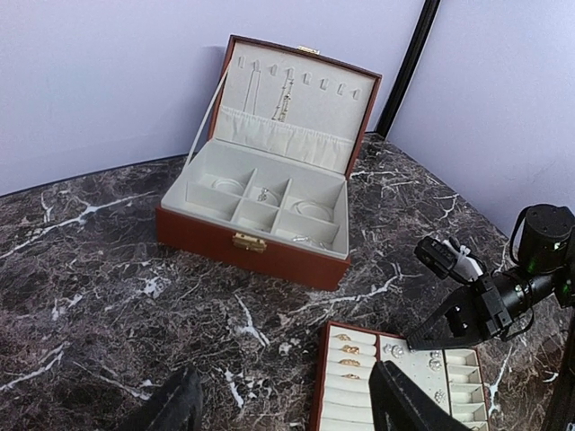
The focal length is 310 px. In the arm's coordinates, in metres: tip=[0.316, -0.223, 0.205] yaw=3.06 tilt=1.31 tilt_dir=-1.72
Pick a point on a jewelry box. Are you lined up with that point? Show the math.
Jewelry box: pixel (256, 204)
Where the gripper would land if it went straight down: below the image
Offset right in the image ~ 0.001 m
Offset up in the image ~ 0.294 m
Image right, in the arm's axes = (cos(yaw), sin(yaw)) = (cos(3.06), sin(3.06)) = (-0.997, 0.082)
Image up, in the arm's axes = (-sin(yaw), cos(yaw)) = (-0.082, -0.997)
Move = offset right * image right + offset up * image up = 0.001 * (-0.997, 0.082) + 0.294 * (-0.082, -0.997) = (-0.025, -0.293) m
Goal = tip + move = (0.316, -0.223) + (-0.025, -0.293) = (0.291, -0.516) m
Length of the move = sqrt((-0.025)**2 + (-0.293)**2) = 0.294 m
Lined up (within 0.02 m)? 0.294 >= 0.02, so no
